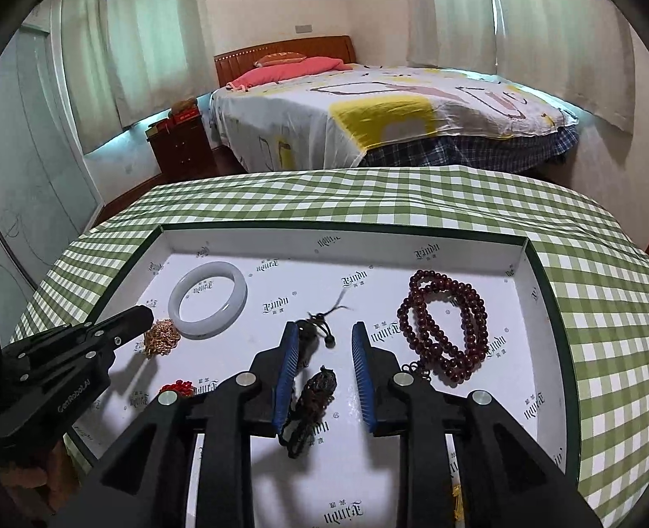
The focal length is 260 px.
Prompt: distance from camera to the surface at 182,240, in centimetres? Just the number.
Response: 23

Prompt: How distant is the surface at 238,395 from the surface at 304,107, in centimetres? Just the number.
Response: 47

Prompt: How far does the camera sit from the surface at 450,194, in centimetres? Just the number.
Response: 28

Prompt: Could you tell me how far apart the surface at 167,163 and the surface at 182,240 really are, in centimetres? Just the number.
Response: 193

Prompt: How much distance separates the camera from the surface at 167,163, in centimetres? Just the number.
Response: 164

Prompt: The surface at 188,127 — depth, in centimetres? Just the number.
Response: 156

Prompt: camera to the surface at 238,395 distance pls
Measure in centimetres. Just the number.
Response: 7

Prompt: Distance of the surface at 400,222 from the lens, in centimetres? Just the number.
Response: 21

